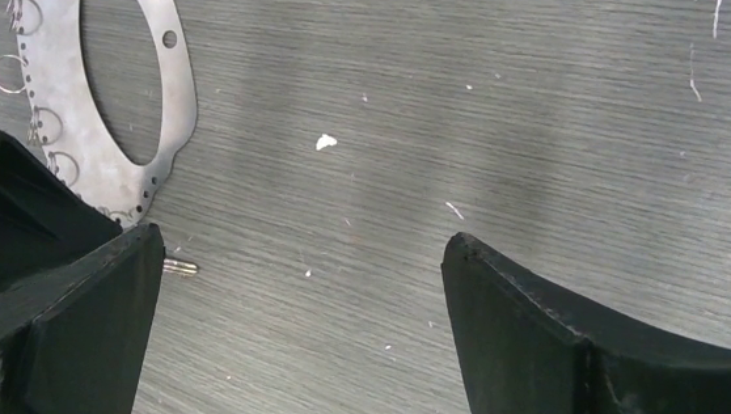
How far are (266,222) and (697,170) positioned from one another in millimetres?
179

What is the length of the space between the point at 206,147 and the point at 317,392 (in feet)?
0.44

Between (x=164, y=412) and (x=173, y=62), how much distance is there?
0.639 ft

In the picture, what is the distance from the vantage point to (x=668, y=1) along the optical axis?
204 mm

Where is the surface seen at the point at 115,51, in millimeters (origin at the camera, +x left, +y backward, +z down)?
(136, -292, -84)

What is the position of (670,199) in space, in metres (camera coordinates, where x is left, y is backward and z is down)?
(-0.109, -0.214, -0.003)

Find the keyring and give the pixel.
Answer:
(181, 110)

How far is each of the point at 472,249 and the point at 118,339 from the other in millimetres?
79

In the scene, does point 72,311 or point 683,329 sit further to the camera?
point 683,329

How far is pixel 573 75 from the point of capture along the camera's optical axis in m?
0.22

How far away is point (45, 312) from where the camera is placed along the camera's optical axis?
0.09 metres

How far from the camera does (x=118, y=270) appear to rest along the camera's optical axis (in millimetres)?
115

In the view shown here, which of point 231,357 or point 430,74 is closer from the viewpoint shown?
point 430,74

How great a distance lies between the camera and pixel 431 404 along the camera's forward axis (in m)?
0.26

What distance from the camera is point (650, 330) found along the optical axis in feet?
0.29

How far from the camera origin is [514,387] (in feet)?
0.34

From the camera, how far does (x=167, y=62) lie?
281 millimetres

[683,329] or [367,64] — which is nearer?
[683,329]
